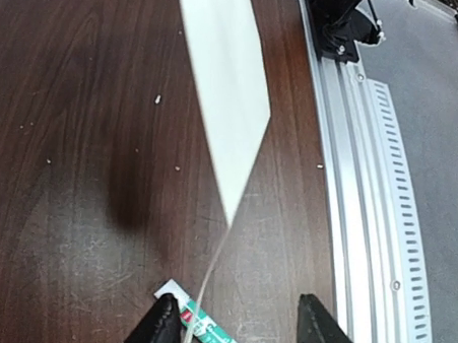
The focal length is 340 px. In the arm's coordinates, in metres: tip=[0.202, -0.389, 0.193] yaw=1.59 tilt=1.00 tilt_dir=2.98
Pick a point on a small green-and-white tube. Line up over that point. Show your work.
Small green-and-white tube: pixel (207, 331)
Spot straight below the gripper: (176, 314)
Offset right in the image ≈ 0.023 m
Offset up in the image ≈ -0.012 m
Image right, in the arm's axes = (cos(yaw), sin(yaw)) = (cos(1.59), sin(1.59)) = (-0.019, 1.000)
Image up, in the arm's axes = (-sin(yaw), cos(yaw)) = (-1.000, -0.019)
Move = offset right · image right + offset up · image up = 0.023 · (-0.019, 1.000) + (-0.012) · (-1.000, -0.019) = (0.012, 0.023) m
Target = tip + move = (0.202, -0.389) + (0.012, 0.023) = (0.214, -0.366) m
Length of the move = √(0.012² + 0.023²) = 0.026 m
Lined up already (within 0.02 m)? 0.026 ≥ 0.02, so no
